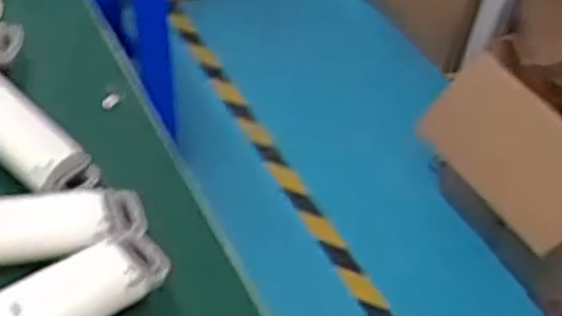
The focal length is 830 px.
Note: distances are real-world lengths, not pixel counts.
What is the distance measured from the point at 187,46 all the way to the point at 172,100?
5.22 inches

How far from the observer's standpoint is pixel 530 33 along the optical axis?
4.411ft

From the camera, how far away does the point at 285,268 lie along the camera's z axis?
1919 mm

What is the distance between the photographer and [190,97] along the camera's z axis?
1835 millimetres

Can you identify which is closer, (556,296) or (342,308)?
(556,296)

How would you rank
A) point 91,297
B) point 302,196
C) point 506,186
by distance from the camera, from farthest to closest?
point 302,196, point 506,186, point 91,297

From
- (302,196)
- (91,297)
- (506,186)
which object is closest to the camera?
(91,297)

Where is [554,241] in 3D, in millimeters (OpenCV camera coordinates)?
(403, 123, 1259)

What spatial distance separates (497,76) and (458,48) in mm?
673

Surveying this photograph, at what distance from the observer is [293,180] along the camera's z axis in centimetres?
160.0

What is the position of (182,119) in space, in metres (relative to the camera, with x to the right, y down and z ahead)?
(-0.219, -0.086, 1.827)

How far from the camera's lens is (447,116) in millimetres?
1340

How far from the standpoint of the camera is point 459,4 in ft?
5.955

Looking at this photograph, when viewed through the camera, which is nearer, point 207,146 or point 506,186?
point 506,186

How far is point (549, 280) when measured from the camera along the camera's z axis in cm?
138.6

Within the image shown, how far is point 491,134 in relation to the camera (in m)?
1.303

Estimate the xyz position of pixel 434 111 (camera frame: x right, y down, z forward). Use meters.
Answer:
(0.248, -0.075, 1.355)

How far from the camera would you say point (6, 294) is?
1.356 ft

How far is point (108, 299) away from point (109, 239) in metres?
0.040

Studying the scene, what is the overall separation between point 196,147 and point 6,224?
1.392m

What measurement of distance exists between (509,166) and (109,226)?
92.9 centimetres

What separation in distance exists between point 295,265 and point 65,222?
148.0 centimetres

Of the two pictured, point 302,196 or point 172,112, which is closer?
point 302,196
